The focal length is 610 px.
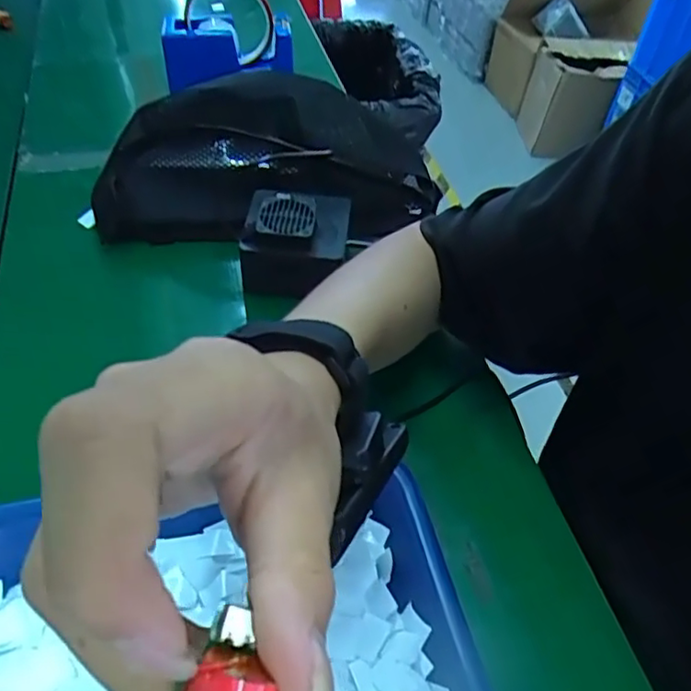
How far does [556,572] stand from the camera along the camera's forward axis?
0.346 m

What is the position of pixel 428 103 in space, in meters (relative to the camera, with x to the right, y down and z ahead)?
(0.155, -0.453, 1.148)

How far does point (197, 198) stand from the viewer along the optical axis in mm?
500

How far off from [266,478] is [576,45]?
8.073 feet

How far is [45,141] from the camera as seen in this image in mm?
666

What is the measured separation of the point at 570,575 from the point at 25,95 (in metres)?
0.681

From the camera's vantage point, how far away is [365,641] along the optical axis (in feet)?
0.959

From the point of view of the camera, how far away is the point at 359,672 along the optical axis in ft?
0.932

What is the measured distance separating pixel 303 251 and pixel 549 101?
6.182ft

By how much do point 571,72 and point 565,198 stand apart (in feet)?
6.562

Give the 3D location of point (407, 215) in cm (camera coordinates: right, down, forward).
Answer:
(5.6, -11.8, 55.6)

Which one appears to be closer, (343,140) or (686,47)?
(343,140)

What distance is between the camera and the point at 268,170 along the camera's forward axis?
0.494m

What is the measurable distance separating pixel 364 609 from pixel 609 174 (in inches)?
9.36

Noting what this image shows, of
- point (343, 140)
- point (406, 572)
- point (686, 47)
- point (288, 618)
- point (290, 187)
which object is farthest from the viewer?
point (686, 47)

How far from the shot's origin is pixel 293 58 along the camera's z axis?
700mm

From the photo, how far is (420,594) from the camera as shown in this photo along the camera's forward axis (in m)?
0.304

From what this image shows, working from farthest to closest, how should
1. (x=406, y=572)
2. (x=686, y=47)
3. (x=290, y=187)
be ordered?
(x=686, y=47) > (x=290, y=187) > (x=406, y=572)

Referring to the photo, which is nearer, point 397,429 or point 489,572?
point 397,429

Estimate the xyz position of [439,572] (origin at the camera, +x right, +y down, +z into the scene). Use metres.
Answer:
(0.047, 0.113, 0.302)

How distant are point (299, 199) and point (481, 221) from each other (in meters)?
0.166

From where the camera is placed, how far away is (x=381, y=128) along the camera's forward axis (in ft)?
1.880

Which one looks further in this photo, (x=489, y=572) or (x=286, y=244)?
(x=286, y=244)
